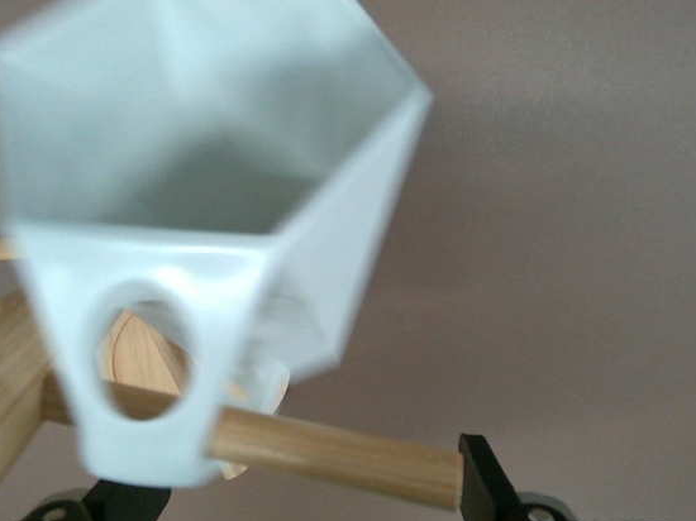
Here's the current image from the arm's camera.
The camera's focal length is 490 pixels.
Pointing the fingers straight at the cup calls for a shift of 0.051 metres to the left and 0.120 metres up.
The fingertips would draw level with the cup after a forward move of 0.056 metres.
